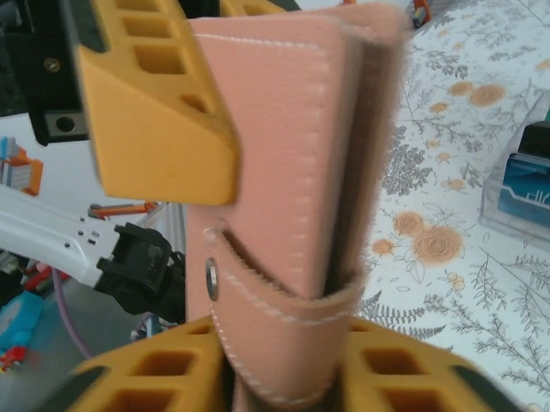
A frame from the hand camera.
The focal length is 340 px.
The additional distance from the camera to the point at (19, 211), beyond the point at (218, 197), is 267 mm.
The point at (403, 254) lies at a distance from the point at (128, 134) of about 337 mm.
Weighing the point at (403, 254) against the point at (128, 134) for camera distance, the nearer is the point at (128, 134).
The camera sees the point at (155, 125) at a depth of 67 mm.
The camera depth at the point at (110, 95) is 67 mm.
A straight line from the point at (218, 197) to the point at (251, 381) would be 36 mm long.
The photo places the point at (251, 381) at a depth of 61 mm.
